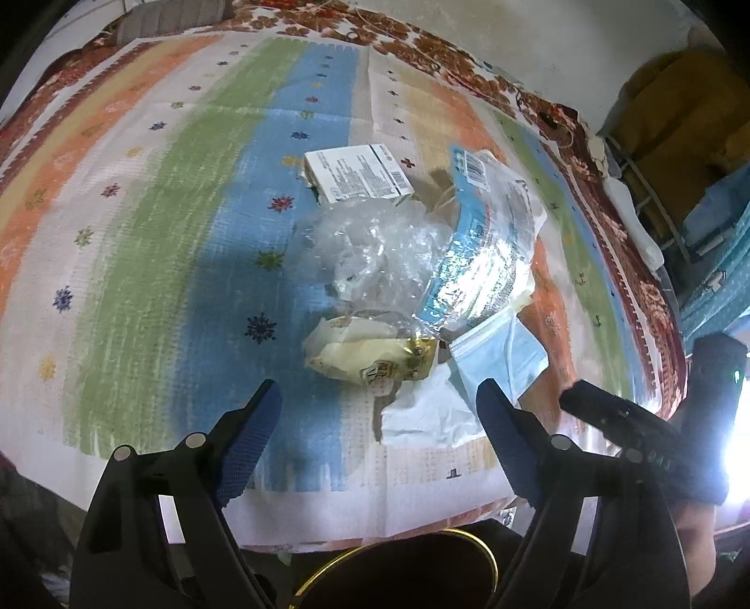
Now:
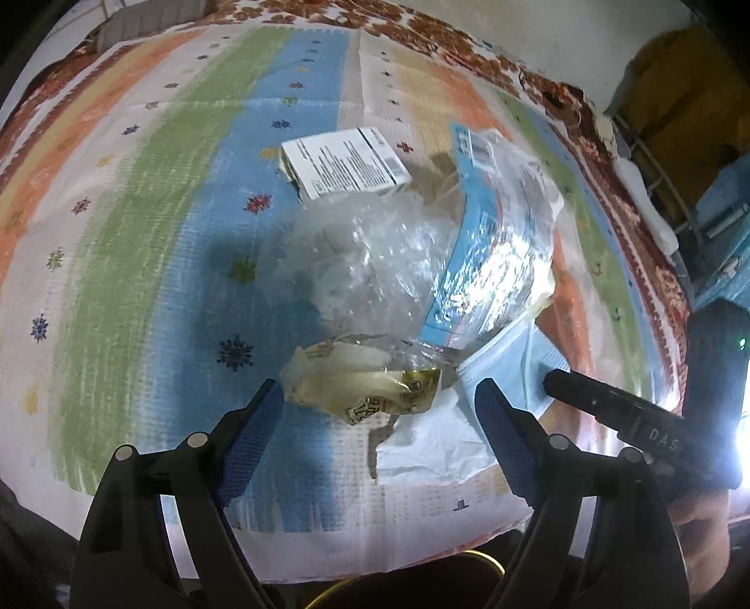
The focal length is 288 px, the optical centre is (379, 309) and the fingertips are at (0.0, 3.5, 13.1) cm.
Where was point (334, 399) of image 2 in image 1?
[351, 361]
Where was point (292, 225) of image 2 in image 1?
[318, 221]
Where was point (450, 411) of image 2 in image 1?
[444, 383]
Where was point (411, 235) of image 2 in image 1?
[417, 234]
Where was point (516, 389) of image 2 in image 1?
[500, 368]
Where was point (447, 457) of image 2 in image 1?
[442, 423]
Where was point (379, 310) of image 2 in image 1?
[389, 292]
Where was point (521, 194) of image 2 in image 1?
[506, 206]
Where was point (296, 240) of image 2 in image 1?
[323, 233]
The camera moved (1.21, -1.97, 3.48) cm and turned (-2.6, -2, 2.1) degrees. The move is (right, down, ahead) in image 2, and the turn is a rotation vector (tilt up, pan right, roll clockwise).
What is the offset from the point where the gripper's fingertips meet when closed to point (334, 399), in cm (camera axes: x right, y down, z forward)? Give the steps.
Same point in image 1: (351, 361)
Lens distortion: small
Without the rotation = (351, 361) rotated by (2.6, 2, -2.1) degrees = (363, 348)
Shift in y = 348 − 399 = -51 px
Pixels from centre = 348 − 309 = 39 px
Depth = (focal length × move down − pixels from centre × move ahead) / shift = (288 × (-1.97) − 39 × 3.48) / (-51) = (-567.36 − 135.72) / (-51) = -703.08 / (-51) = 13.8 cm
Right of the camera ≈ -2.3 cm
Down from the camera ≈ 4.5 cm
Offset = (right, down, depth) − fingertips = (-2.3, 4.5, 13.8) − (0.0, 3.5, 13.1) = (-2.3, 1.0, 0.7) cm
Would closing now pinch that exact spot? maybe
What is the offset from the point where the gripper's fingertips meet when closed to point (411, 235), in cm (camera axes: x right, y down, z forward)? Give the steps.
Same point in image 1: (417, 234)
Lens distortion: too large to triangulate
Depth ≈ 13.6 cm
Right of the camera = (x − centre x) × depth / focal length = (411 − 379) × 13.6 / 288 = 1.5 cm
Down from the camera = (y − centre y) × depth / focal length = (235 − 309) × 13.6 / 288 = -3.5 cm
Offset = (right, down, depth) − fingertips = (1.5, -3.5, 13.6) − (0.0, 3.5, 13.1) = (1.5, -7.0, 0.5) cm
Would closing now pinch that exact spot? no
